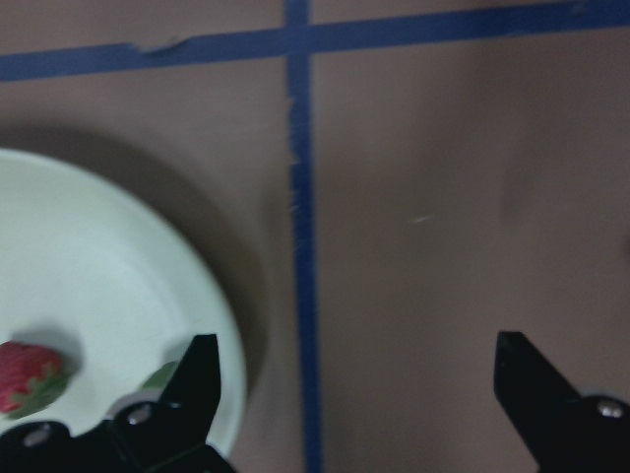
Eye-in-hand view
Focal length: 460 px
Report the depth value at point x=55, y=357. 0.217 meters from the camera.
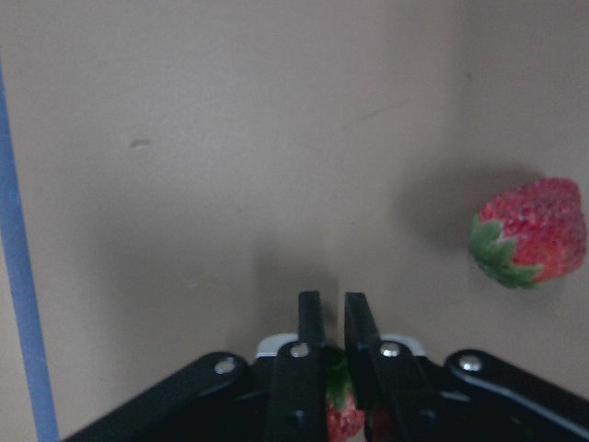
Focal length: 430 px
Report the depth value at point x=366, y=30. 0.134 meters from the camera.
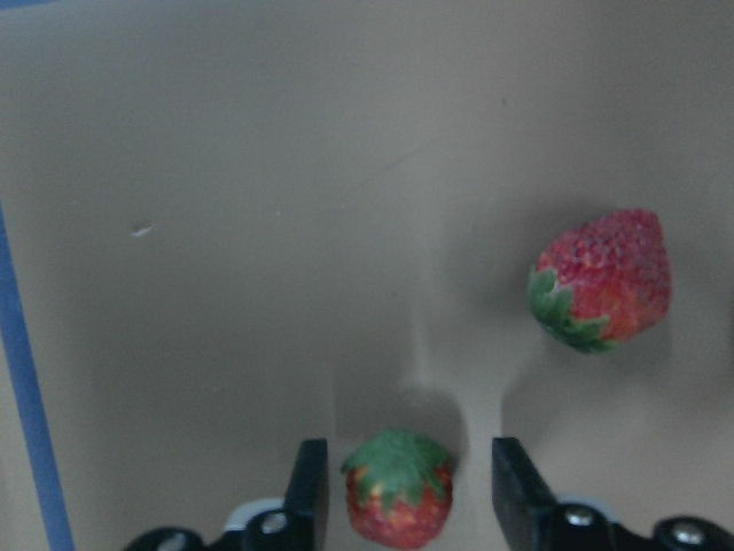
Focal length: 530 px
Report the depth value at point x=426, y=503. 0.140 meters from the camera.
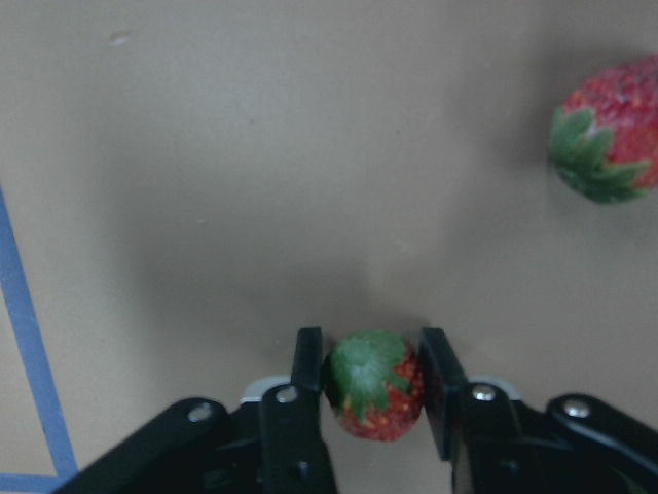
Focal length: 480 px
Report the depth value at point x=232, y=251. 0.147 meters from the camera.
